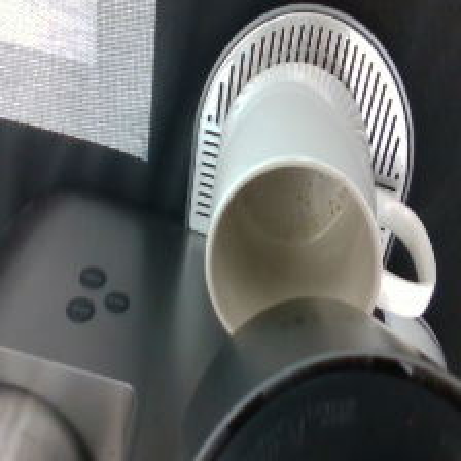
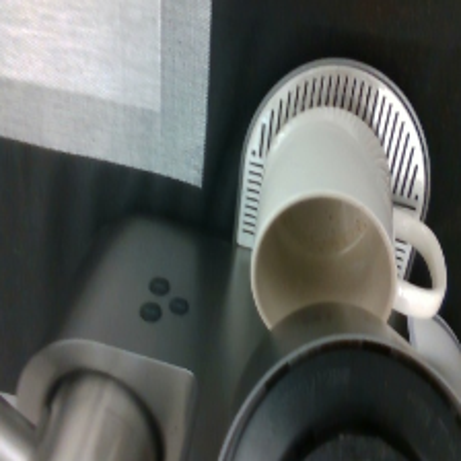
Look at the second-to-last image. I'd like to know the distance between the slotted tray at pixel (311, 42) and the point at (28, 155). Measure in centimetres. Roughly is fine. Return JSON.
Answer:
{"value_cm": 23}
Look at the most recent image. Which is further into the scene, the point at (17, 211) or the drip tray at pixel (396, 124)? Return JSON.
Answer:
{"value": "point at (17, 211)"}
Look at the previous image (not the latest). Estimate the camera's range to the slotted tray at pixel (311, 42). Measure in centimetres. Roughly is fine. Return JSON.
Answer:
{"value_cm": 32}
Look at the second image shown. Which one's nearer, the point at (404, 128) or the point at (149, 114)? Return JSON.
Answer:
{"value": "point at (404, 128)"}
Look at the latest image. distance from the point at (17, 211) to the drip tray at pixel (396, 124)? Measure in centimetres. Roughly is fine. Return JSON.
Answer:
{"value_cm": 36}
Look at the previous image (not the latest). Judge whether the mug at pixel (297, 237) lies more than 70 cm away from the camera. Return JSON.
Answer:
{"value": false}
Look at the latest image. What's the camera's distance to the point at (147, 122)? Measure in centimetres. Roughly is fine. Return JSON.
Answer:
{"value_cm": 44}
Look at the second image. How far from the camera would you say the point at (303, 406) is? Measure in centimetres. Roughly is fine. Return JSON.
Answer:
{"value_cm": 20}
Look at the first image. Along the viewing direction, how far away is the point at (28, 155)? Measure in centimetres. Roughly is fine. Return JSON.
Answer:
{"value_cm": 39}
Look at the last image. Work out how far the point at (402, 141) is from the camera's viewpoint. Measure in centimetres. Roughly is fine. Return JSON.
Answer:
{"value_cm": 38}
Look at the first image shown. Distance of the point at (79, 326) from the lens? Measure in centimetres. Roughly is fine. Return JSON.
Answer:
{"value_cm": 30}
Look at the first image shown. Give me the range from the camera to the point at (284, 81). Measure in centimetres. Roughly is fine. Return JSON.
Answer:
{"value_cm": 31}
